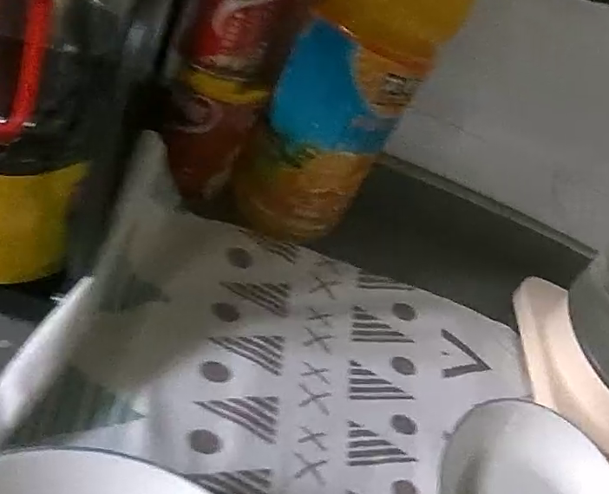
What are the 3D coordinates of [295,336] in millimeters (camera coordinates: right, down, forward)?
(-6, 57, 406)

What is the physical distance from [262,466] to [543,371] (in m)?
0.24

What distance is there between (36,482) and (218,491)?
0.10m

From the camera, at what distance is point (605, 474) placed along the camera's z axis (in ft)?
1.30

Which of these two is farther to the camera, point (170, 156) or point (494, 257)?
point (494, 257)

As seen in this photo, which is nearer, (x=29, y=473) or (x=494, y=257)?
(x=29, y=473)

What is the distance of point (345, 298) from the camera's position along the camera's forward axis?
17.60 inches

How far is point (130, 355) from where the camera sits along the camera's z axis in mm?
347

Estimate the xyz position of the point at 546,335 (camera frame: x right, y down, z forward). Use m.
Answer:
(0.190, 0.063, 0.479)

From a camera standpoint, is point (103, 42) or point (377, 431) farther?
point (377, 431)

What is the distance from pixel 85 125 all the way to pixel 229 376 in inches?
6.48

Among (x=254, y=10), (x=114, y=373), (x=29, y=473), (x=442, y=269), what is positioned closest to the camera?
(x=29, y=473)

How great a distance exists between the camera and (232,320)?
15.60 inches

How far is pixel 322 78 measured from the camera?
38.3cm

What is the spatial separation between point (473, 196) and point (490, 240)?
4.0cm

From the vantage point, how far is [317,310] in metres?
0.43

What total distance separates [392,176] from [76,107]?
295mm

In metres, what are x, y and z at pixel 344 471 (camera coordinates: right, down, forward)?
(0.024, 0.126, 0.350)

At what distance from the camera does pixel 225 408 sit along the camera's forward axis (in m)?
0.35

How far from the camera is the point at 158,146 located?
0.38 m

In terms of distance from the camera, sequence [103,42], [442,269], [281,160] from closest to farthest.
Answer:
[103,42] < [281,160] < [442,269]

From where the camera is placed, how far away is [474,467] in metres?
0.38

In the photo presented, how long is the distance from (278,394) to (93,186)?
0.17 metres
